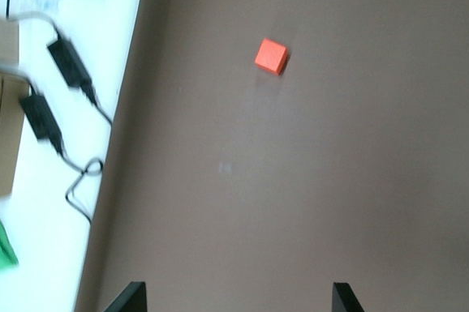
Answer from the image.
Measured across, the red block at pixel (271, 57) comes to 2.2 in.
